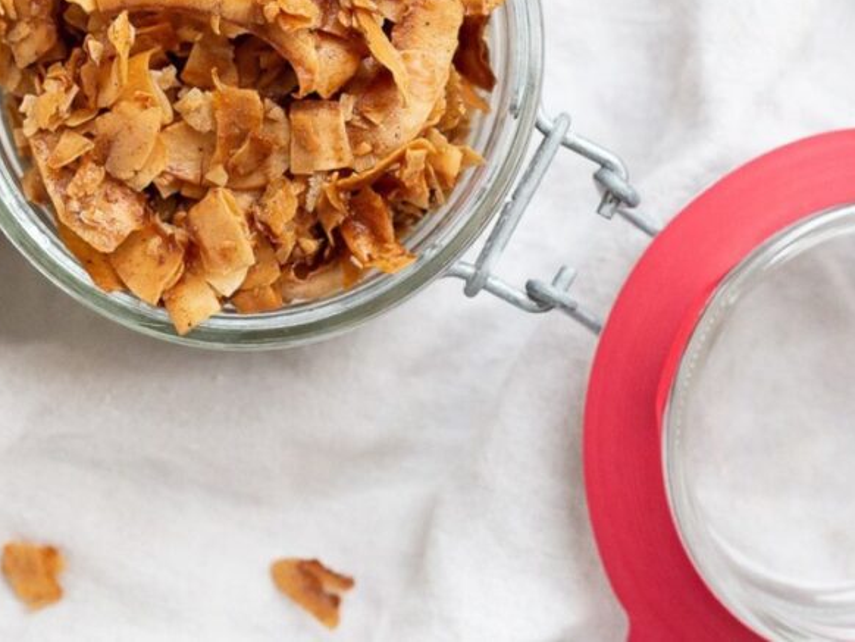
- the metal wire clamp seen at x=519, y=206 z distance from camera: 38.2 centimetres
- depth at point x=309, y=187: 34.9 centimetres
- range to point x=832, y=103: 42.6 centimetres
